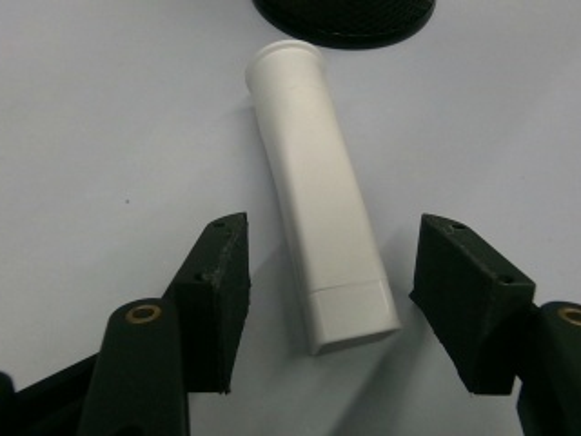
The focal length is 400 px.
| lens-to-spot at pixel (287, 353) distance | 104 mm |
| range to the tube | 105 mm |
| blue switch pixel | Not in frame |
